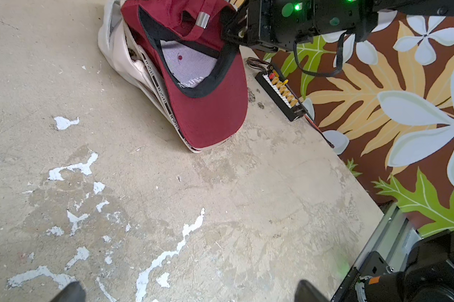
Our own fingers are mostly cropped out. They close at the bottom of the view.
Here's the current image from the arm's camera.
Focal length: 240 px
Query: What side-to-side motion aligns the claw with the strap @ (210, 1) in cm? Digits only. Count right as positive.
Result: 2.9
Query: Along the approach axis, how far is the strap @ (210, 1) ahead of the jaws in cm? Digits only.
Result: 39.2
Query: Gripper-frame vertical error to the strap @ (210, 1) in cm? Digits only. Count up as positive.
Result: 12.4
